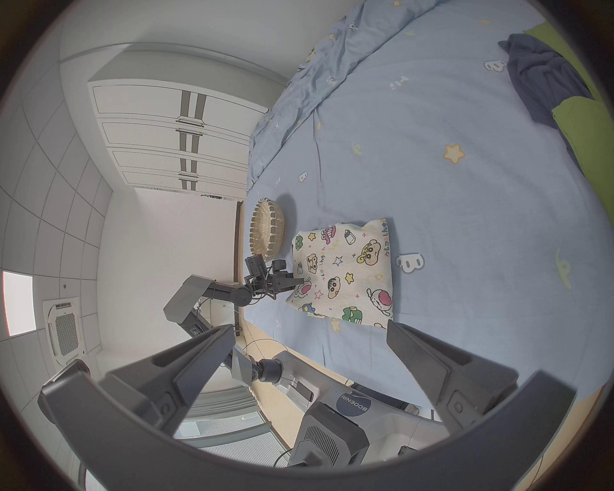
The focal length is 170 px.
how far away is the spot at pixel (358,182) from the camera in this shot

0.361 meters

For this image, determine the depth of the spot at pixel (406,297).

0.253 meters

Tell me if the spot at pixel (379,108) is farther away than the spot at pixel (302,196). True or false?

false

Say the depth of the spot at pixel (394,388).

0.221 meters

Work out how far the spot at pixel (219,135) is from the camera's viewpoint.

1.168 meters

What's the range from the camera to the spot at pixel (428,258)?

0.230 meters

